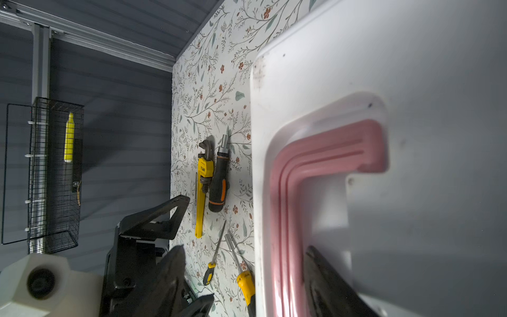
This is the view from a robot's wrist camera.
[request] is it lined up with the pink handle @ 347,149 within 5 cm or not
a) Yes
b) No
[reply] b
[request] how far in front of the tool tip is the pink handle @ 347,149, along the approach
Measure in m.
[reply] 0.005 m
